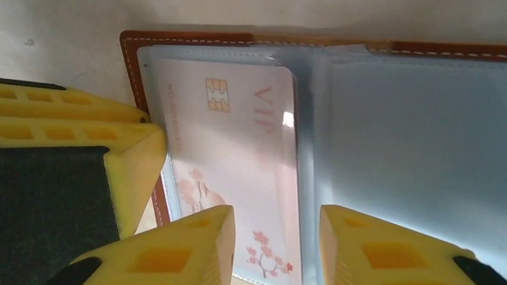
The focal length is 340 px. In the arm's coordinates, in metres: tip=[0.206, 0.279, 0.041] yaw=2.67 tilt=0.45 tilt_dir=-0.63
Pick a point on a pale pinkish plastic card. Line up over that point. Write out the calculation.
Pale pinkish plastic card: pixel (233, 168)
Where the gripper would land: (305, 178)
Error right in the picture ≈ -0.026 m
Error up in the picture ≈ -0.003 m
Picture right, in the arm's axes = (cos(yaw), sin(yaw)) = (cos(2.67), sin(2.67)) = (-0.891, 0.454)
Picture up, in the arm's axes = (-sin(yaw), cos(yaw)) = (-0.454, -0.891)
Move = error right × picture right + error up × picture up = -0.026 × (-0.891, 0.454) + (-0.003) × (-0.454, -0.891) = (0.025, -0.009) m
New position = tip + move = (0.206, 0.279) + (0.025, -0.009) = (0.231, 0.270) m
Length of the move = √(0.025² + (-0.009)²) = 0.027 m
Lined up already (within 0.02 m)? 0.027 ≥ 0.02, so no
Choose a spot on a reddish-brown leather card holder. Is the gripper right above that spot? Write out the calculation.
Reddish-brown leather card holder: pixel (130, 56)
Where the gripper would land: (305, 178)
Error right in the picture ≈ -0.078 m
Error up in the picture ≈ 0.031 m
Picture right, in the arm's axes = (cos(yaw), sin(yaw)) = (cos(2.67), sin(2.67)) = (-0.891, 0.454)
Picture up, in the arm's axes = (-sin(yaw), cos(yaw)) = (-0.454, -0.891)
Move = error right × picture right + error up × picture up = -0.078 × (-0.891, 0.454) + 0.031 × (-0.454, -0.891) = (0.055, -0.063) m
New position = tip + move = (0.206, 0.279) + (0.055, -0.063) = (0.261, 0.216) m
Length of the move = √(0.055² + (-0.063)²) = 0.084 m
Lined up (within 0.02 m)? 0.084 ≥ 0.02, so no
